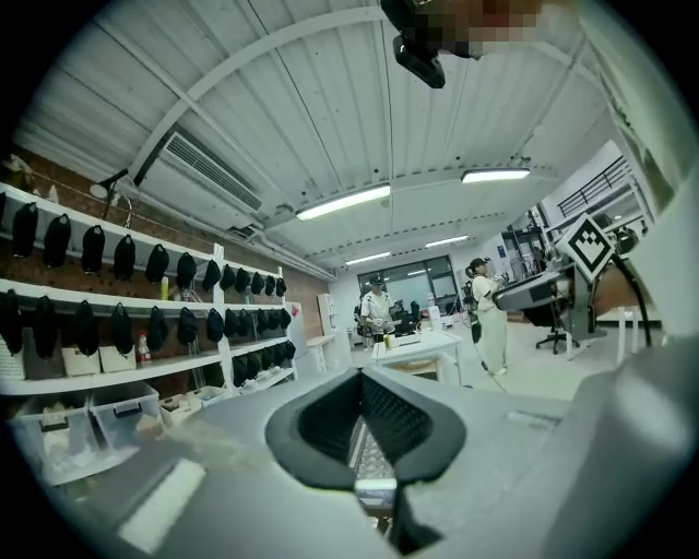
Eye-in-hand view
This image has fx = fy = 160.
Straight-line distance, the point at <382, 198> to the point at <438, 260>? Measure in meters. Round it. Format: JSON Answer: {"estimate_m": 3.07}
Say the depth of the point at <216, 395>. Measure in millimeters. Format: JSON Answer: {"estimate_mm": 880}
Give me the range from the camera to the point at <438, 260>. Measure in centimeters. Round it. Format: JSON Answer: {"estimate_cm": 460}
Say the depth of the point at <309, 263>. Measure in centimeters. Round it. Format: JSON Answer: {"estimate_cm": 369}
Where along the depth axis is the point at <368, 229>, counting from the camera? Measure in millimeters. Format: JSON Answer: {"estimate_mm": 3400}
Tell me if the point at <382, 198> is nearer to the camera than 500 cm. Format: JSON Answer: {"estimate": true}
